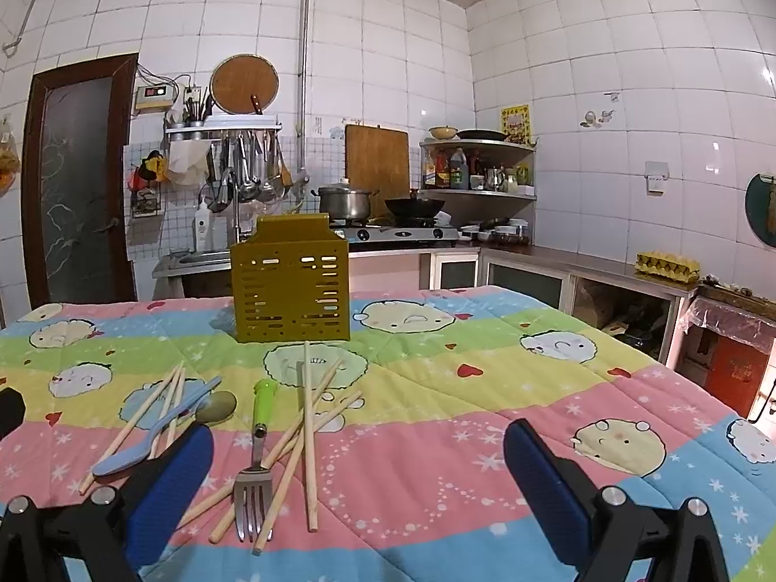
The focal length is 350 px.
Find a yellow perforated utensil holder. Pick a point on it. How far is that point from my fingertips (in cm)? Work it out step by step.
Where the fingertips would meet: at (359, 415), depth ≈ 12.9 cm
Yellow perforated utensil holder: at (290, 275), depth ≈ 43.0 cm
Ahead = object depth − fingertip depth = 43.0 − 12.9 = 30.1 cm
Right of the fingertips ≈ -8.3 cm
Down from the fingertips ≈ -9.1 cm
Total distance = √(ahead² + right² + down²) = √(30.1² + (-8.3)² + (-9.1)²) = 32.5 cm
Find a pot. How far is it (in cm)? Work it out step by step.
Position in the image: (347, 205)
Edges: (312, 192), (370, 208)
Span in pixels = √((370 − 312)² + (208 − 192)²) = 60 px
Real span ≈ 28.1 cm
Distance from the camera = focal length × real span / span in pixels = 350 × 28.1 / 60 = 163.9 cm
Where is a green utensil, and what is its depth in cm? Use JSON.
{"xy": [264, 390], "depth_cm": 30.6}
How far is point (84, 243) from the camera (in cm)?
135.3
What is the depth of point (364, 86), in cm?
177.7
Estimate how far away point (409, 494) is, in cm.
19.2
